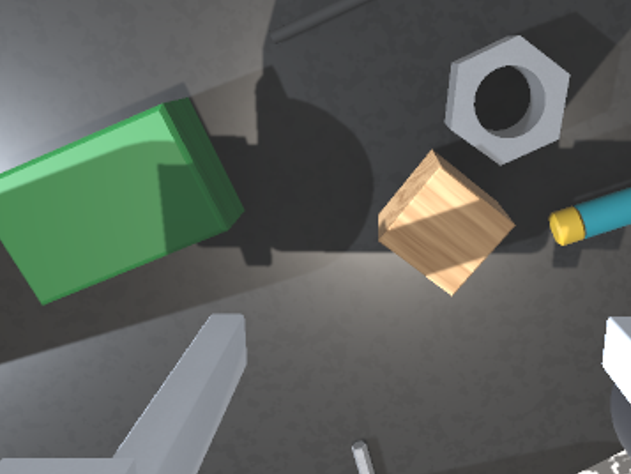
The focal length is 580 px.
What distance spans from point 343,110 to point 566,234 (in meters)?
0.081

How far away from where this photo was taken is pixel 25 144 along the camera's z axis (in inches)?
7.72

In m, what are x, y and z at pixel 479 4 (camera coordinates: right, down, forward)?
(0.050, -0.070, 0.167)

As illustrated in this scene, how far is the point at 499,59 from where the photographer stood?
155 mm

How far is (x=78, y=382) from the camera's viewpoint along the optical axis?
222mm

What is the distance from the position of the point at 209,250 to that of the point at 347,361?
0.063 metres

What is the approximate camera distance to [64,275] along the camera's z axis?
7.15 inches

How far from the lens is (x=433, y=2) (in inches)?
6.63

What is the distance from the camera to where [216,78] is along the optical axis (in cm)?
18.3

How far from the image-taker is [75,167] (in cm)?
17.1

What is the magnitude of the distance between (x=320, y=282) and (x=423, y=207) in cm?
5.5

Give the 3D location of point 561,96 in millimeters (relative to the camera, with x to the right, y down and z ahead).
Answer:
(71, -40, 156)

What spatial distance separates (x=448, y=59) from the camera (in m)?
0.173
